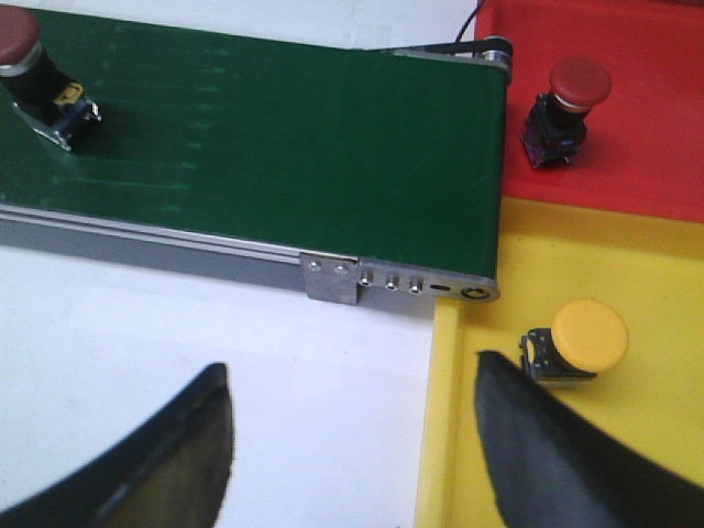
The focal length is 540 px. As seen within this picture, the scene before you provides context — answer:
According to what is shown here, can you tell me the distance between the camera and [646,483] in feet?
0.222

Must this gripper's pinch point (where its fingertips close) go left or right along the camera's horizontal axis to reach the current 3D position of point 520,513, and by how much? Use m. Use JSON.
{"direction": "right", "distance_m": 0.027}

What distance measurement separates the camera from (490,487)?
0.317m

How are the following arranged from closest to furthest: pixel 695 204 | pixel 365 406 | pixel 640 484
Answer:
pixel 640 484, pixel 365 406, pixel 695 204

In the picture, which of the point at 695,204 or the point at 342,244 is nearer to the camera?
the point at 342,244

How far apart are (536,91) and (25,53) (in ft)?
1.161

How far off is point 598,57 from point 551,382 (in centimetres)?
28.5

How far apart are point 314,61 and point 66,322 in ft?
0.780

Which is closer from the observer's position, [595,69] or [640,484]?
[640,484]

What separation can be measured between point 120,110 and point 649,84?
40.0 centimetres

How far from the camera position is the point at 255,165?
32.8 centimetres

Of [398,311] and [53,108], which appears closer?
[53,108]

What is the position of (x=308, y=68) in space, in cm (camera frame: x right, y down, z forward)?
(-2.6, -12.0, 35.7)

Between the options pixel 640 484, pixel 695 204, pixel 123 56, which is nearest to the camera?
pixel 640 484

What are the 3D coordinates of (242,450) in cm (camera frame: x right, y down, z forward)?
(-6.4, 12.0, 32.7)

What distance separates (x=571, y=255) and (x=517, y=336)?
0.072 meters

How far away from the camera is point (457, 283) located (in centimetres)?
30.1

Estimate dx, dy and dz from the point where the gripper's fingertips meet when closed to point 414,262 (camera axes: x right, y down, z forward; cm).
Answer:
(3.4, -2.6, 18.5)

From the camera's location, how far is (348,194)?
0.320m

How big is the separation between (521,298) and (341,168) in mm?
151

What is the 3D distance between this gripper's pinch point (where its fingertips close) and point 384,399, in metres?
0.232

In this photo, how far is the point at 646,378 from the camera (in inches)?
13.49

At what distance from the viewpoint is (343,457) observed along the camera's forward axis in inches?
12.79

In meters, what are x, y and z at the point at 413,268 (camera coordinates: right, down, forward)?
(0.036, 0.010, 0.300)

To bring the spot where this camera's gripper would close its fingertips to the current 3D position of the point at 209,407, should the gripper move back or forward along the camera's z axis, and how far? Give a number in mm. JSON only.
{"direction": "back", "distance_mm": 19}

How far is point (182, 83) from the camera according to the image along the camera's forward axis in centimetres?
35.3

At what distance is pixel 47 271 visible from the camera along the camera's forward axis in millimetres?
375
